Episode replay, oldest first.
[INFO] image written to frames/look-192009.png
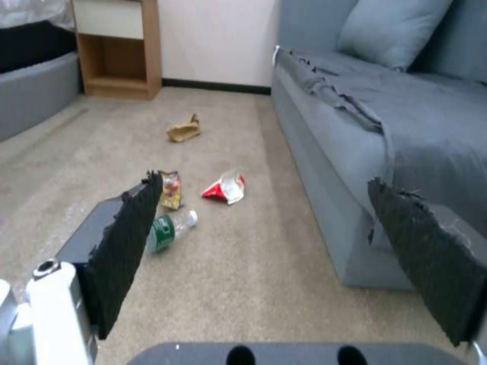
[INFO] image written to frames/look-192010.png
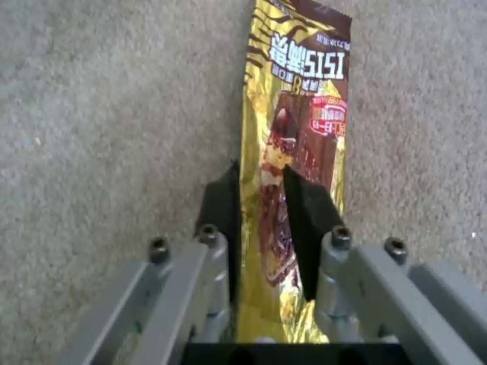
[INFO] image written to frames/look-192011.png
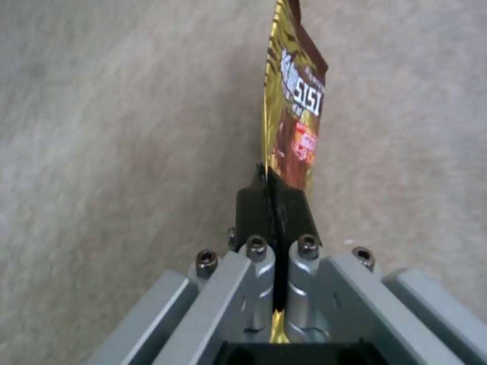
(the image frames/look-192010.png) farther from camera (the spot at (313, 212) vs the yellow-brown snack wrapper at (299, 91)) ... The yellow-brown snack wrapper at (299, 91)
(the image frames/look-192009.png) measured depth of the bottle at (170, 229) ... 0.63 metres
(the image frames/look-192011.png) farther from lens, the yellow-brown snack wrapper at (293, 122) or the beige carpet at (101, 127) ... The beige carpet
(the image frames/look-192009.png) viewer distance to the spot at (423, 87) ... 0.83 metres
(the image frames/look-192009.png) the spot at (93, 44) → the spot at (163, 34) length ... 0.44 metres
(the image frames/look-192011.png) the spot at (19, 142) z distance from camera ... 0.17 metres
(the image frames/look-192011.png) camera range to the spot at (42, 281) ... 0.15 metres
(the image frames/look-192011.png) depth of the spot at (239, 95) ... 0.23 metres
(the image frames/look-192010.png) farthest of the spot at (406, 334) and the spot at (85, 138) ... The spot at (85, 138)
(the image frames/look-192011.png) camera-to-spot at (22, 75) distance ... 0.19 metres
